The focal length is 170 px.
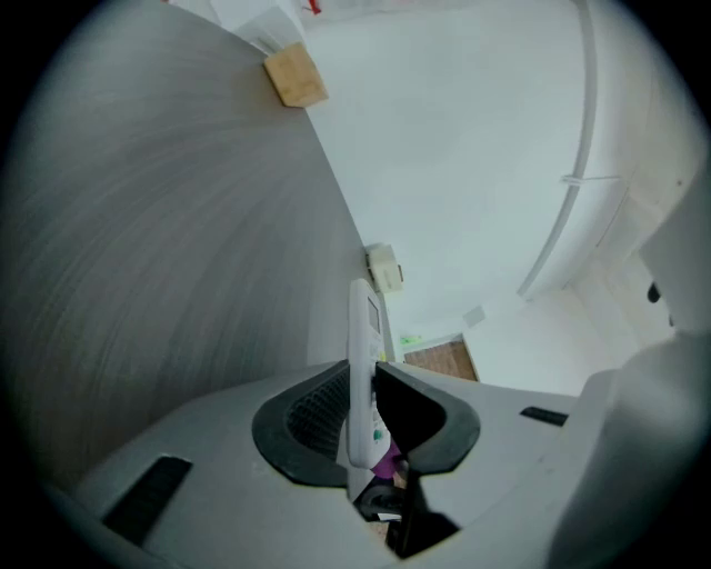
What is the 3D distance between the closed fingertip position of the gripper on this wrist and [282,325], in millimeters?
76

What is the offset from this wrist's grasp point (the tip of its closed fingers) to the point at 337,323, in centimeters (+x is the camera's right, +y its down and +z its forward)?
(-3.8, 0.9, 13.3)

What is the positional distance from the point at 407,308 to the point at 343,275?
3.376 ft

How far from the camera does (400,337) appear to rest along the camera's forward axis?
1.62 metres

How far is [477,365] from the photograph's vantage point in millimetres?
1304

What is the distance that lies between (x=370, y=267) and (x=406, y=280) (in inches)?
15.38

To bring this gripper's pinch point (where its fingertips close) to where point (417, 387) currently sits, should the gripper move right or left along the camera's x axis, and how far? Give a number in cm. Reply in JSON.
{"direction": "right", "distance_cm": 2.0}

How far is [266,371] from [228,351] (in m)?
0.03

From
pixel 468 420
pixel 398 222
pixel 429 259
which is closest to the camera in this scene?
pixel 468 420

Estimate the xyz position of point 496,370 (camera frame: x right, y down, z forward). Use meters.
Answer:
(1.307, 0.836, 1.202)

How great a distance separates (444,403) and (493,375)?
187.2 centimetres

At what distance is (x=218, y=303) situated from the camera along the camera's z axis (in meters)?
0.08

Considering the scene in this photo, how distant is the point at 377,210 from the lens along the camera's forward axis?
667mm

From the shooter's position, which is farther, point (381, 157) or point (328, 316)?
point (381, 157)

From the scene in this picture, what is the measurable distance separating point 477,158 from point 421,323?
136.1cm

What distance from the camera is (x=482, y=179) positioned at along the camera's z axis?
0.55m

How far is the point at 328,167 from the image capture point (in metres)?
0.48

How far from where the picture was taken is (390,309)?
4.109ft

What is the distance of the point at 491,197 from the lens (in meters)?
0.61

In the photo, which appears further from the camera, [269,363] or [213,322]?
[269,363]

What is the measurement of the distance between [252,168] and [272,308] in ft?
0.45

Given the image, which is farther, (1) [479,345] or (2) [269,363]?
(1) [479,345]

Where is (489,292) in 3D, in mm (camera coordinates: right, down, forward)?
(1158, 93, 1247)

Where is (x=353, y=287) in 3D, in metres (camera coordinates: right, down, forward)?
(-0.003, 0.004, 0.129)

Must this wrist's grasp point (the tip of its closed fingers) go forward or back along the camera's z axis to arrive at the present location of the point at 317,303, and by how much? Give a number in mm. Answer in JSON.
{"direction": "forward", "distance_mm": 92}

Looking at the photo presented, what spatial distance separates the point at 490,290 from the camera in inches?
47.96

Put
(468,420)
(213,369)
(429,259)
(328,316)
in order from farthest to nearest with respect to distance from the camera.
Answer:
(429,259)
(328,316)
(213,369)
(468,420)
